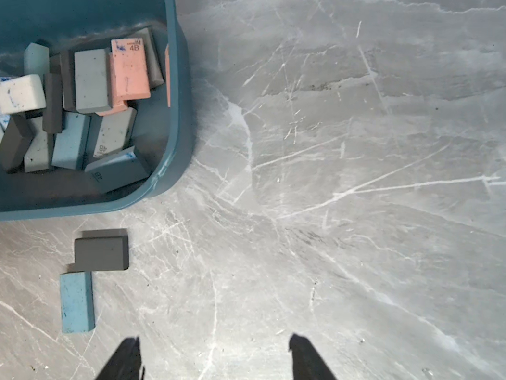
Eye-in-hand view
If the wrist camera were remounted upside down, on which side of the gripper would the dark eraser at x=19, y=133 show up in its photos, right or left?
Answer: right
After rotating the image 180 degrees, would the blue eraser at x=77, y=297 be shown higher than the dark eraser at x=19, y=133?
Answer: yes
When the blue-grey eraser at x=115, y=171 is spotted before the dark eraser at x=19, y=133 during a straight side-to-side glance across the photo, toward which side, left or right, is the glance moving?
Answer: left
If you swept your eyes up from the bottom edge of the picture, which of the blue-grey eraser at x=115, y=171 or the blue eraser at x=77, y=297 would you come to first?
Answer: the blue eraser
